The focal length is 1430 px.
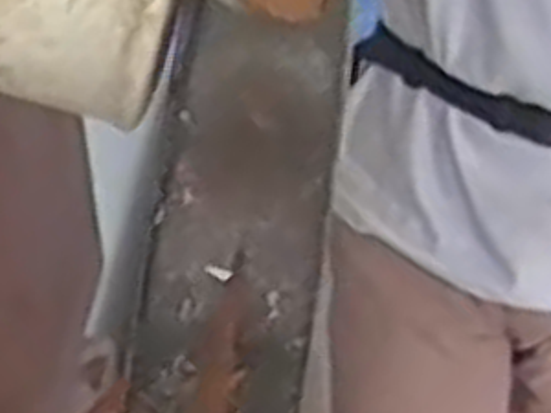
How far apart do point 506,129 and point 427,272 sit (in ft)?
0.502

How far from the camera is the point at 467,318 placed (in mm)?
1195

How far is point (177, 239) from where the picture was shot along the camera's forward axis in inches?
7.64

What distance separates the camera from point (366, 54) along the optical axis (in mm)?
1179

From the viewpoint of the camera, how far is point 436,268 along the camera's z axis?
1.175 meters

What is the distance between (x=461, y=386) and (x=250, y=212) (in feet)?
3.502

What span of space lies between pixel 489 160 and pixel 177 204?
0.940 m

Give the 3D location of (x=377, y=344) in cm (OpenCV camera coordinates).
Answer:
(8.9, 12.0, 123.6)

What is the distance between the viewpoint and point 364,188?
47.11 inches

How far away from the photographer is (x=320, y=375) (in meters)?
1.252

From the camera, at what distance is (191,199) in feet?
0.632

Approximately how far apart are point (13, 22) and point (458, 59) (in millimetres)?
941

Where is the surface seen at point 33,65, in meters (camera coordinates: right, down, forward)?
(-0.032, -0.019, 0.193)

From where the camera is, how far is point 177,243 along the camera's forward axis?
19.4 cm

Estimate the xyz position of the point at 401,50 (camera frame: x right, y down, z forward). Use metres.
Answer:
(0.102, -0.126, 1.152)

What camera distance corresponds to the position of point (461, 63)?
1.107 m
